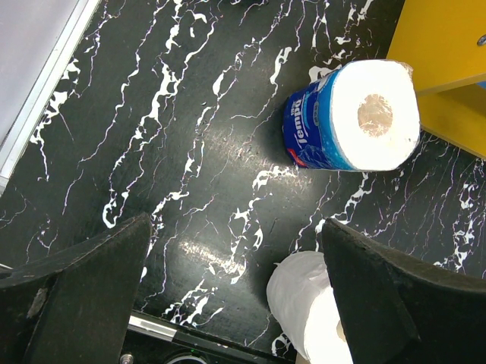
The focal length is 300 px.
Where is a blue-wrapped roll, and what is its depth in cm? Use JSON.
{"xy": [353, 117], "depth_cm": 27.4}
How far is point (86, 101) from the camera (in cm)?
31.6
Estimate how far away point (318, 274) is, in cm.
31.8
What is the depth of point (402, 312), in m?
0.075
